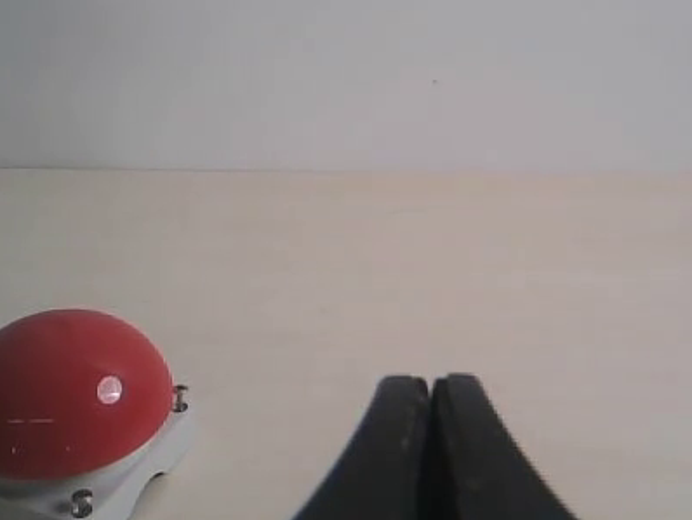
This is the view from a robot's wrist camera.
Comparing the point at (649,70) with the point at (385,275), the object at greater depth is the point at (649,70).
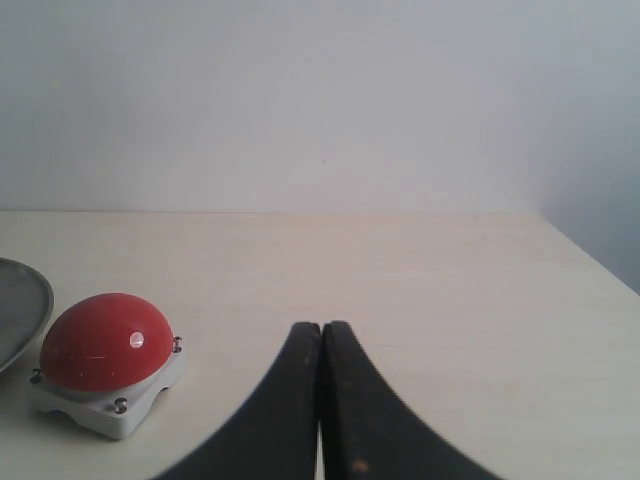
Comparing the point at (121,441) with the point at (472,77), the object at greater depth is the point at (472,77).
